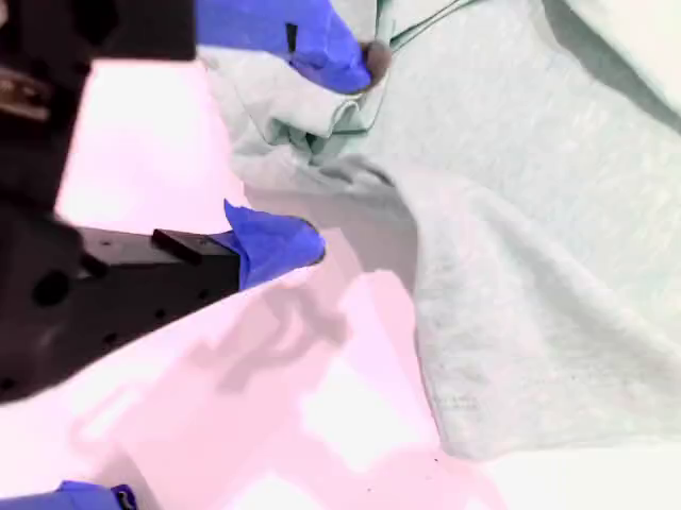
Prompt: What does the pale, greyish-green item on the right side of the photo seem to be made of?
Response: Woven cloth

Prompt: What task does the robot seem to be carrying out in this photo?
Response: Handling or folding a garment

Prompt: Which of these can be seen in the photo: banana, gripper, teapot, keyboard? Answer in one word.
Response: Gripper

Prompt: How far is the surface at (94, 149) from where the picture was taken? A rough figure will do. Say it as you would aloud.
Response: Ten inches

Prompt: I wonder if the surface at (264, 296) is further away from the camera than the surface at (130, 140). (Y/N)
Response: N

Prompt: How far away from the viewer does the spot at (139, 171) sit? A rough figure will do. Say it as you would aloud.
Response: Nine inches

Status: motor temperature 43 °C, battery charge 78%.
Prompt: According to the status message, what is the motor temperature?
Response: The motor temperature is 43 °C.

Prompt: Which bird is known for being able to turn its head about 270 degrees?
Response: The owl

